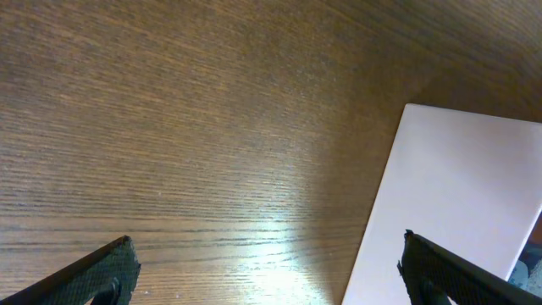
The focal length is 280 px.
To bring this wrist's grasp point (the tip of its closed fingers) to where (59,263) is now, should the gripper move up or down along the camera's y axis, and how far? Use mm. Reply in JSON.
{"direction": "down", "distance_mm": 24}

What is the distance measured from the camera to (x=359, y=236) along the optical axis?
0.224 meters

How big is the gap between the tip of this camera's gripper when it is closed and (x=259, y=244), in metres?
0.097

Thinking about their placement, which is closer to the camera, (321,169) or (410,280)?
(410,280)

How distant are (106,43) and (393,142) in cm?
19.2

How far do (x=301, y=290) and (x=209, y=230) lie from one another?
98 mm

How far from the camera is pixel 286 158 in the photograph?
0.177 m

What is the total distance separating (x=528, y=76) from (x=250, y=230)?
0.285 meters

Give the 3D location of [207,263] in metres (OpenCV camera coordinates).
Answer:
(-0.041, 0.071, 0.177)

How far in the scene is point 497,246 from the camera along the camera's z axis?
14.1 centimetres

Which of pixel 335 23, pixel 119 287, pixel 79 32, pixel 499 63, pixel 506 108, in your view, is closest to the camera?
pixel 119 287

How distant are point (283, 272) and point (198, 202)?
3.48 inches

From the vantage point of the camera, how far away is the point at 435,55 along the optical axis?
0.200 meters

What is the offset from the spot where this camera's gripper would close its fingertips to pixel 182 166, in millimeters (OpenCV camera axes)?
(-49, -26, 58)

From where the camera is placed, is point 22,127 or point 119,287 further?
point 22,127

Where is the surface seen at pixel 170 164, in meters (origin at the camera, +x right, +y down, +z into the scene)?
(-0.055, 0.006, 0.150)

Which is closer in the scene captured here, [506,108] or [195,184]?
[195,184]

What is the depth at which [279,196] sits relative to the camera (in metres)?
0.183

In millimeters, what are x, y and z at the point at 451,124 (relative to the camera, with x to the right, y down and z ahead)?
(111, -17, 169)

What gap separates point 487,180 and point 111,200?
7.95 inches

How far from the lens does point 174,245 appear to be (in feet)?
0.540

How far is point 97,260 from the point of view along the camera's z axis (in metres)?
0.074

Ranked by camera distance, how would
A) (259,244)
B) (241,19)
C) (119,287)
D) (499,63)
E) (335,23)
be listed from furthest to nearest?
1. (499,63)
2. (259,244)
3. (335,23)
4. (241,19)
5. (119,287)

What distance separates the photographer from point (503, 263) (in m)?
0.138

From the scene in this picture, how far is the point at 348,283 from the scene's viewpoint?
0.236 m

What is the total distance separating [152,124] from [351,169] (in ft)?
0.443

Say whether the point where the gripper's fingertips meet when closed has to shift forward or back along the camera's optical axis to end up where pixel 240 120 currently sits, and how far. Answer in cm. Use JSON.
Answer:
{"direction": "forward", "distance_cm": 6.3}
